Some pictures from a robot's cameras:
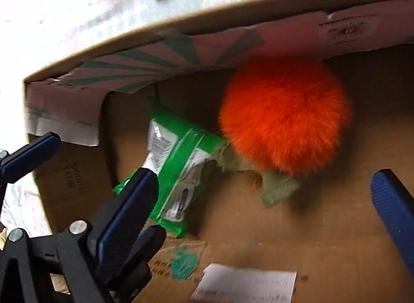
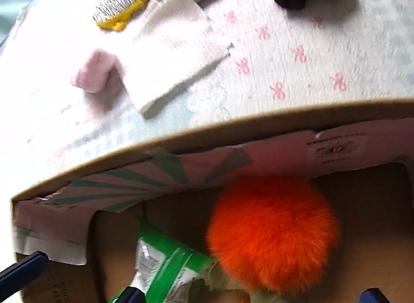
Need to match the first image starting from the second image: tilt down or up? Down
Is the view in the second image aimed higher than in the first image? Yes
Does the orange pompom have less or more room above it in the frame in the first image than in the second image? Less
